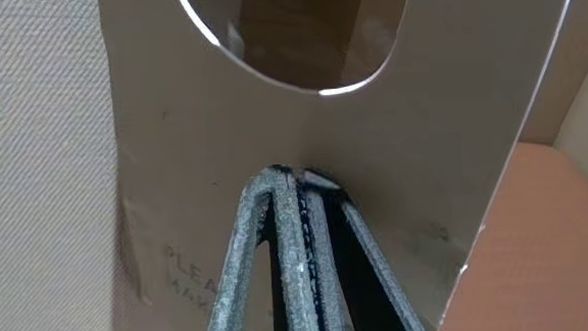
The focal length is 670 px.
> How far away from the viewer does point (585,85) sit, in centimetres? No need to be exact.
Around 103cm
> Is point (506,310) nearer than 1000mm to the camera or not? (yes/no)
Yes
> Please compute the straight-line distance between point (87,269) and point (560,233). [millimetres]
Around 778mm
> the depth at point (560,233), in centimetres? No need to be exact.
Around 88cm
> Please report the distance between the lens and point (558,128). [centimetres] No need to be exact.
Around 108cm
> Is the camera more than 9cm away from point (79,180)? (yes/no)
Yes
